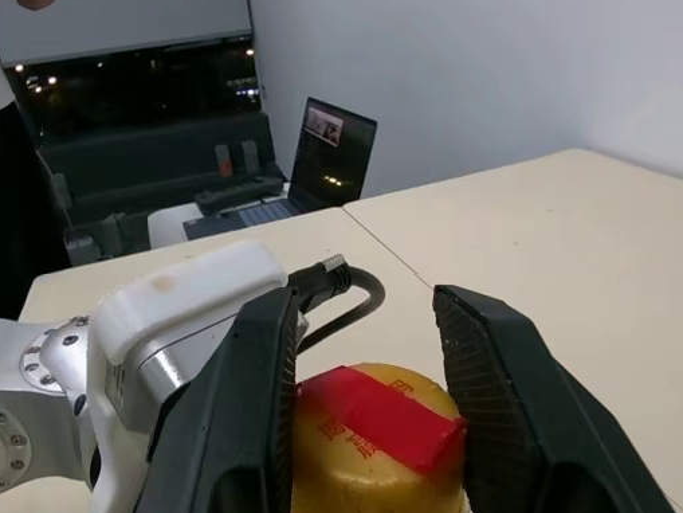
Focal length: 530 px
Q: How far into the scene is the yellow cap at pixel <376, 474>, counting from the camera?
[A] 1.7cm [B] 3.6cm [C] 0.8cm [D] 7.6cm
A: [D] 7.6cm
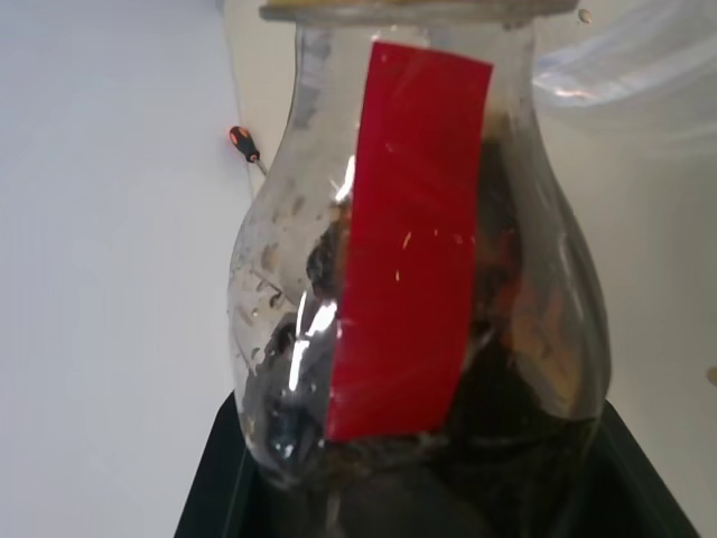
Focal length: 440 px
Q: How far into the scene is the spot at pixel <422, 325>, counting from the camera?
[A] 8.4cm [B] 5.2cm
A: [A] 8.4cm
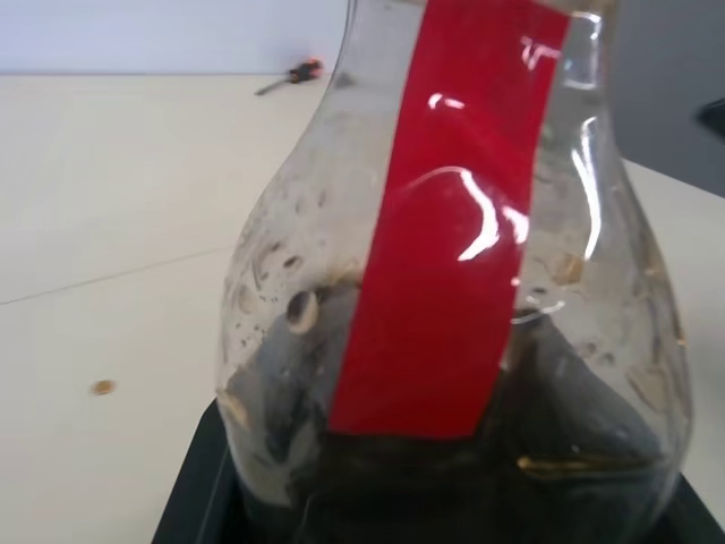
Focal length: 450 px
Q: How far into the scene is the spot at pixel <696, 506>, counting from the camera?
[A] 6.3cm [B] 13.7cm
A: [A] 6.3cm
